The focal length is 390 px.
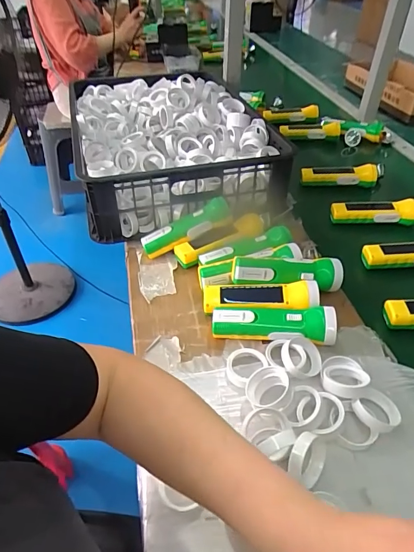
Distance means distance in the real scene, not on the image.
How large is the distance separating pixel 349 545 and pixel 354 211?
66.6 centimetres

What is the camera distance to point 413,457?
0.432 metres

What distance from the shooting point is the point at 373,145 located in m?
1.090

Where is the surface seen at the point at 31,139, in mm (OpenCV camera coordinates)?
(-1166, -910, 2602)

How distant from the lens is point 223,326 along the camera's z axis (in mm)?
540

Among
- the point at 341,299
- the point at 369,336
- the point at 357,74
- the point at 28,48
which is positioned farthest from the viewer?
the point at 28,48

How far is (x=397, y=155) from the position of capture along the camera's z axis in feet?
3.553

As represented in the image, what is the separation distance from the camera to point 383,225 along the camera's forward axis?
0.786 m

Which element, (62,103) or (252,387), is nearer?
(252,387)

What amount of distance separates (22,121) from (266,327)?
8.321 ft

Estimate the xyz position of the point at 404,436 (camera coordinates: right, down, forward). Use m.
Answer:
(0.227, 0.185, 0.449)

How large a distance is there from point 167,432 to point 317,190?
0.737 m

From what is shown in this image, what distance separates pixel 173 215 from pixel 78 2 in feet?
4.784

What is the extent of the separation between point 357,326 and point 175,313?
269mm

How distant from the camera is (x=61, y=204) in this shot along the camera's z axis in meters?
2.207

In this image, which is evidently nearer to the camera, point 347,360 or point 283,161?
point 347,360

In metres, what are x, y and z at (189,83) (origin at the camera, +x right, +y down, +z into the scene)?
(-0.044, -0.474, 0.961)

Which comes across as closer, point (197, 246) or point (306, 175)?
point (197, 246)

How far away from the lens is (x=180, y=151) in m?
0.835

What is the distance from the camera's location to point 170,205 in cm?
71.7

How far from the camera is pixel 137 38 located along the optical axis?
66.99 inches

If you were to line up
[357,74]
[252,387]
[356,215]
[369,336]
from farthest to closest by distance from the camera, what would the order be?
[357,74] → [356,215] → [369,336] → [252,387]

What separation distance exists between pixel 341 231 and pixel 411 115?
61.5 cm
